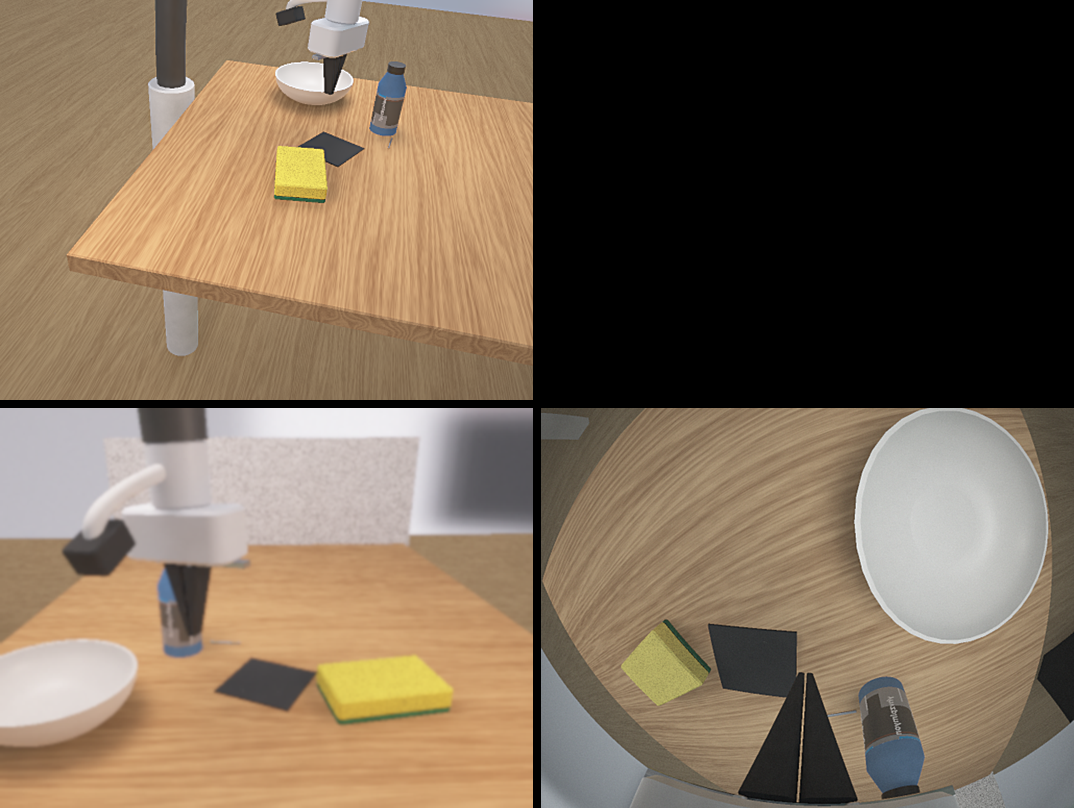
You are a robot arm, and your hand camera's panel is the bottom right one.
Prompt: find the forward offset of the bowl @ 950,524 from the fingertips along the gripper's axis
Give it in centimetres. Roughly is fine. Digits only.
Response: 6

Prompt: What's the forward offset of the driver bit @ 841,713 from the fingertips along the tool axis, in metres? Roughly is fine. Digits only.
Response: 0.06

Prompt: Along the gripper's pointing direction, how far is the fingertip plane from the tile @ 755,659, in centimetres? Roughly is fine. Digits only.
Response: 7

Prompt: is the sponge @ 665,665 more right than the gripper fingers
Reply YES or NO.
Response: NO

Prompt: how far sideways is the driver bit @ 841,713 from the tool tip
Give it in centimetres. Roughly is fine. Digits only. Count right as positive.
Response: 4

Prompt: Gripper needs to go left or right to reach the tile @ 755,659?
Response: left

